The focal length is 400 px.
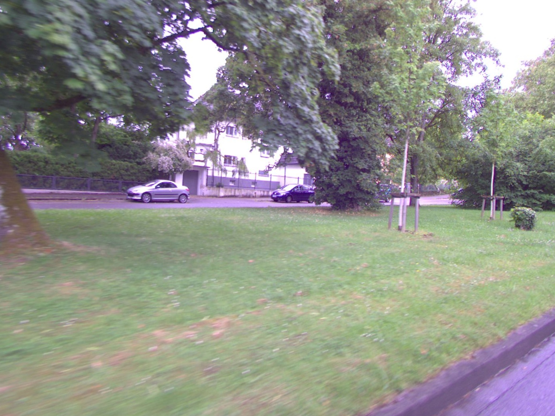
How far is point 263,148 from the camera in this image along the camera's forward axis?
679 cm

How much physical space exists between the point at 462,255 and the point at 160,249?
18.9 ft

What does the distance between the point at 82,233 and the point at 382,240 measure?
664 cm

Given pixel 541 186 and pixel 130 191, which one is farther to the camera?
pixel 541 186

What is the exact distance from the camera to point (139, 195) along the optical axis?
2324cm

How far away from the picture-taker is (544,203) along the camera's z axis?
26.9 m

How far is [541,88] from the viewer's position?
1757 inches

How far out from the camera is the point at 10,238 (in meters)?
5.77

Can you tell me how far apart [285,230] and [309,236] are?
122 centimetres

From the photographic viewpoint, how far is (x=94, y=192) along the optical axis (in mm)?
25912

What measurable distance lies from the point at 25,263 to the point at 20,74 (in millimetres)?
2601

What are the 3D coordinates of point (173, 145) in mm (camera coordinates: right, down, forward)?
(-7690, -4409, 29106)

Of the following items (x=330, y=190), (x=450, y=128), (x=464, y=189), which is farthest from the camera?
(x=464, y=189)

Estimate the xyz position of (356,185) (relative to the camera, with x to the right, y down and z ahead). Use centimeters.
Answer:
(372, -100, 1870)

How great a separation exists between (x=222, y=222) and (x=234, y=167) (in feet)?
85.4

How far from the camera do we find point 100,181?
26.3 m

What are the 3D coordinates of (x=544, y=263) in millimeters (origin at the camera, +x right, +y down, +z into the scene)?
(4973, 987, 7535)

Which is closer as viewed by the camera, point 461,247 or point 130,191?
point 461,247

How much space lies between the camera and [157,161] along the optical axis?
28008 mm

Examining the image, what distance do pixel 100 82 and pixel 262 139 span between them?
2881mm

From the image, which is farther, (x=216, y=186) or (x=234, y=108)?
(x=216, y=186)

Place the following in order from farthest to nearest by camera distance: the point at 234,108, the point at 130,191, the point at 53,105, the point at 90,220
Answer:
1. the point at 130,191
2. the point at 234,108
3. the point at 90,220
4. the point at 53,105

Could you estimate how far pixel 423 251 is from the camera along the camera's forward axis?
316 inches
